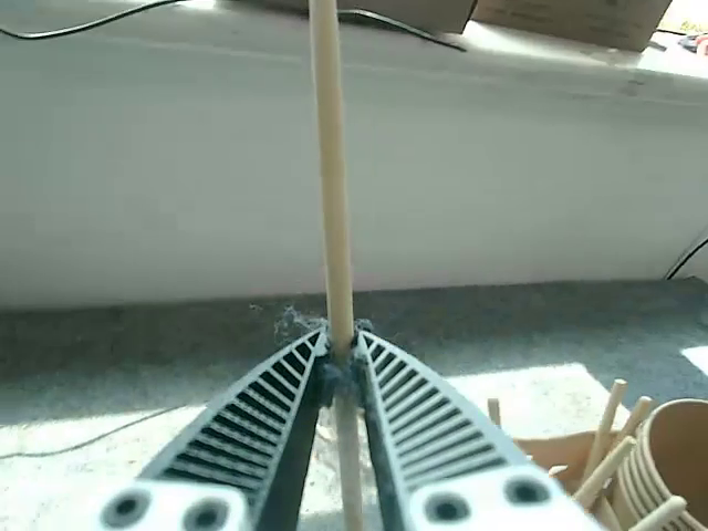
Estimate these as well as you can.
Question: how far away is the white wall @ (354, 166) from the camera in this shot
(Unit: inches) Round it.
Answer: roughly 18 in

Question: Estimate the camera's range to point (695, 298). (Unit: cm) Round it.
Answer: roughly 69 cm

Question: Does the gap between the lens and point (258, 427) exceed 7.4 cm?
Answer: yes

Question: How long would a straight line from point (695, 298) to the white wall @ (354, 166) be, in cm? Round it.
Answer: roughly 54 cm

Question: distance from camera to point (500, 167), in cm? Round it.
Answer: roughly 50 cm

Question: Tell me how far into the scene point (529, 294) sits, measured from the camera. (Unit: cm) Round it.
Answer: roughly 63 cm

